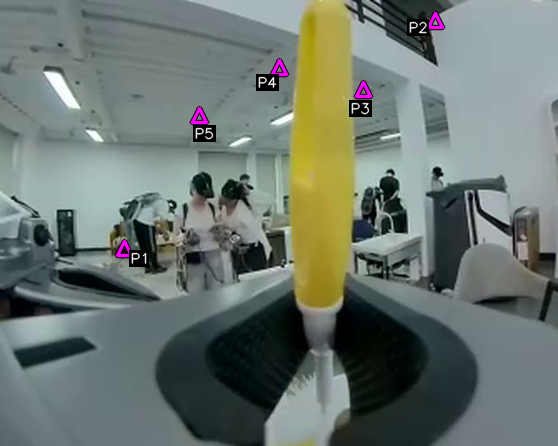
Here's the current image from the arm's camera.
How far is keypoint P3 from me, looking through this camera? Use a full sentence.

The range from the camera to keypoint P3 is 3.32 metres.

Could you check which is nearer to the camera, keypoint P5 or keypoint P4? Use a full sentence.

Looking at keypoint P5 and keypoint P4, what sits nearer the lens is keypoint P4.

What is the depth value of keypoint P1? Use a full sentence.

The photo places keypoint P1 at a depth of 5.74 metres.

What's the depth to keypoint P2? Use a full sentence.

The range from the camera to keypoint P2 is 2.49 metres.

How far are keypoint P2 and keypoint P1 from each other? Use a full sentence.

Measured in 3D, the distance from keypoint P2 to keypoint P1 is 7.67 metres.

